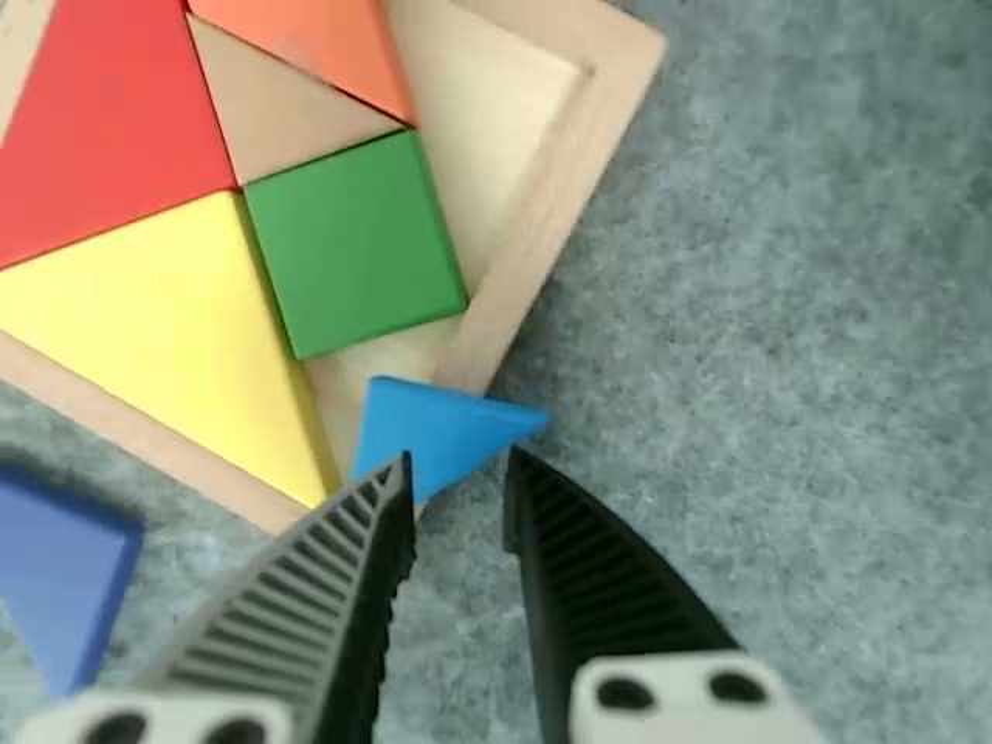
Can you estimate how wide the green square at pixel <354, 239> actually is? -> 35 millimetres
distance camera the tan triangle at pixel <287, 117> -> 133 millimetres
How far away does the green square at pixel <354, 239> sit from the point where this was shot? -> 133 millimetres
